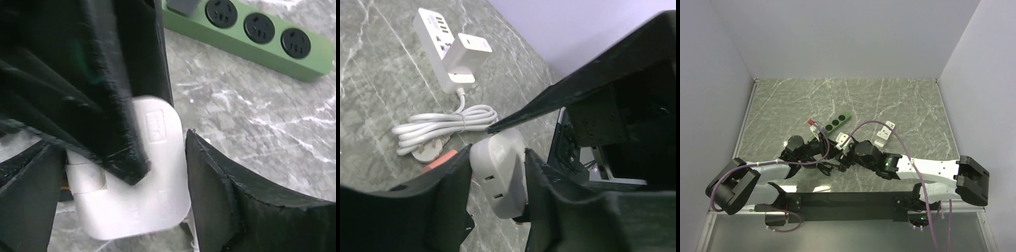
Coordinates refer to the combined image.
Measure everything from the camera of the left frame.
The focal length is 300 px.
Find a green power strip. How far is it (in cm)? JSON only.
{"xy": [251, 31], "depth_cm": 31.1}
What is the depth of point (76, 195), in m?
0.14
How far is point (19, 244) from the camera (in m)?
0.09
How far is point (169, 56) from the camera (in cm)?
31.9
